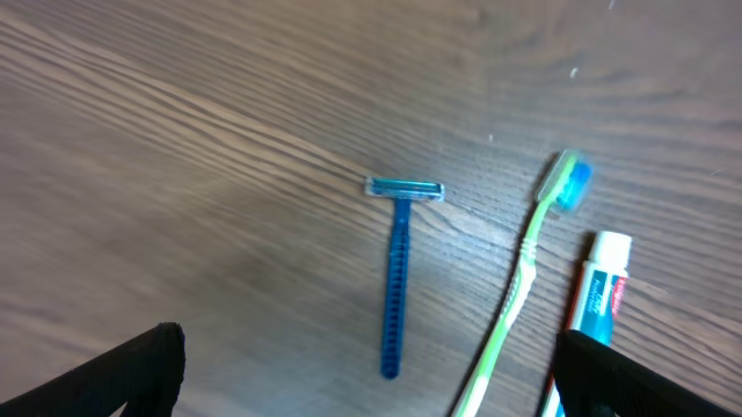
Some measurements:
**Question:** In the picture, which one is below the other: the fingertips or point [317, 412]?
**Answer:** point [317, 412]

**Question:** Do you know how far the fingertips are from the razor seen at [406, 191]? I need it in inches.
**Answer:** 5.3 in

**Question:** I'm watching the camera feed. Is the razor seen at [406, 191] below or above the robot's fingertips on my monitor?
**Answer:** above

